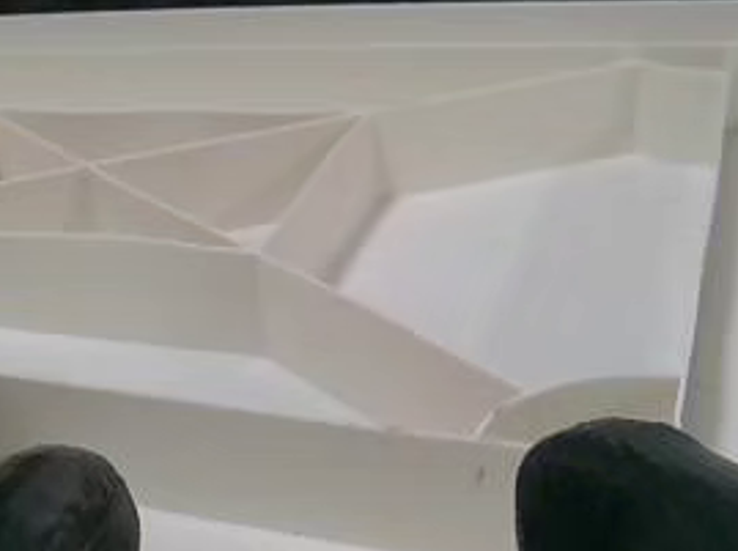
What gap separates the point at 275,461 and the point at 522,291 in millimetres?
105

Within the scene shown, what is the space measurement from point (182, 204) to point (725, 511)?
0.273 meters

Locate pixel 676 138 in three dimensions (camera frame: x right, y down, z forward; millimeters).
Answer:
(90, -40, 346)

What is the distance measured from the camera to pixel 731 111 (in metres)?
0.356

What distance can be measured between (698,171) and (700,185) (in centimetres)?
1.0

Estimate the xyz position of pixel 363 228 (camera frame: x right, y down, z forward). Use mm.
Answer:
(-2, -13, 323)

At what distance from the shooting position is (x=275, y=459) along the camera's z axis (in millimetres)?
197

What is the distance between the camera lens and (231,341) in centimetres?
26.7

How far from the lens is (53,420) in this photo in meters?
0.214

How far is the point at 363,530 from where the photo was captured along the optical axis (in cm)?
19.3

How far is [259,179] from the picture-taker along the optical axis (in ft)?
1.106

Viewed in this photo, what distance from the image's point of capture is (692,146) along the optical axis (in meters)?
0.343

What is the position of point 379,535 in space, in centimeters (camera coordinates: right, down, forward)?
(0.2, 4.5, 19.2)

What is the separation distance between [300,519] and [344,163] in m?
0.155

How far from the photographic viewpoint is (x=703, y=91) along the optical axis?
1.143 feet

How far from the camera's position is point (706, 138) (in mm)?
342

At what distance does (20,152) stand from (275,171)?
0.373ft
